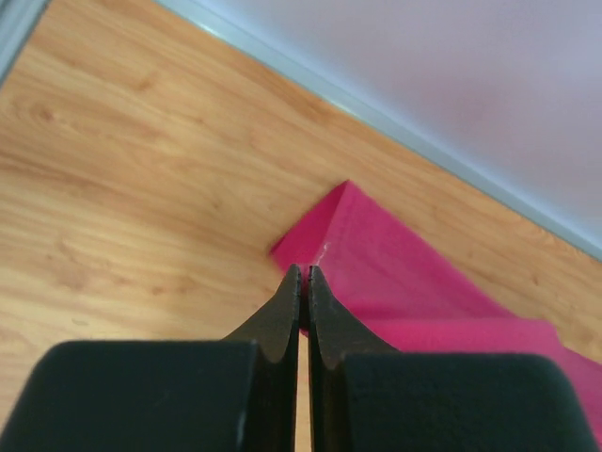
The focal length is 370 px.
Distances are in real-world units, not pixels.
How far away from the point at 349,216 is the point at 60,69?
317 mm

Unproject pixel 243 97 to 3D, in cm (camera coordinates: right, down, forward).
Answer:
(-6.9, -14.2, 39.6)

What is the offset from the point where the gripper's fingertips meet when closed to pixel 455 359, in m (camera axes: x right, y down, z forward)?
(0.015, -0.009, -0.116)

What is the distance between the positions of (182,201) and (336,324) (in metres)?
0.303

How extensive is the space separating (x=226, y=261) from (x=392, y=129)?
0.276 metres

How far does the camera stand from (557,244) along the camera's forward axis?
23.96 inches

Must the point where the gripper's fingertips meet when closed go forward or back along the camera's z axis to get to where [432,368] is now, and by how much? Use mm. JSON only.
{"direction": "back", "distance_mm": 117}

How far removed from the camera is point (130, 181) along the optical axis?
1.115 feet

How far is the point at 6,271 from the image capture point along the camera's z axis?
29.3 centimetres

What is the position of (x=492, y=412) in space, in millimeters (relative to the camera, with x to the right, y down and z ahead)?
(15, 15, 30)

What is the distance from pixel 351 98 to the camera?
45.7 centimetres

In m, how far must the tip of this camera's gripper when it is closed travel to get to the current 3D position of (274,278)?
0.247

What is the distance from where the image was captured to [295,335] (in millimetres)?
81

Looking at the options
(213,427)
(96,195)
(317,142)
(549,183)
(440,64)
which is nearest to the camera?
(213,427)

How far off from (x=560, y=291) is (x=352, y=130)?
0.451 m

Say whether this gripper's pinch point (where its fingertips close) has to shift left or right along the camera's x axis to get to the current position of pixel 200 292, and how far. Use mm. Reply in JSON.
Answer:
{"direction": "left", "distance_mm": 103}

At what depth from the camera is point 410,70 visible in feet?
1.299

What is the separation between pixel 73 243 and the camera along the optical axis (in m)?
0.315

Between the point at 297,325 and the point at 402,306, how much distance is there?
1.217ft

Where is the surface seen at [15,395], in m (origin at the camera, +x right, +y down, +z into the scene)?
(-0.232, 0.132, 0.288)

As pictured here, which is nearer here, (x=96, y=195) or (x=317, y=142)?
(x=96, y=195)

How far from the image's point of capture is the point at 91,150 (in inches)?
12.93

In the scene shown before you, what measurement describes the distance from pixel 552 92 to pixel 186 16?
386 mm

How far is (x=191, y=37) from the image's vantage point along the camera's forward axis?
378mm

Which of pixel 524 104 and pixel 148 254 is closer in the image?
pixel 148 254

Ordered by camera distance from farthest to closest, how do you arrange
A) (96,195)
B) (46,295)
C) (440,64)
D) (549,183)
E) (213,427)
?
1. (549,183)
2. (440,64)
3. (96,195)
4. (46,295)
5. (213,427)
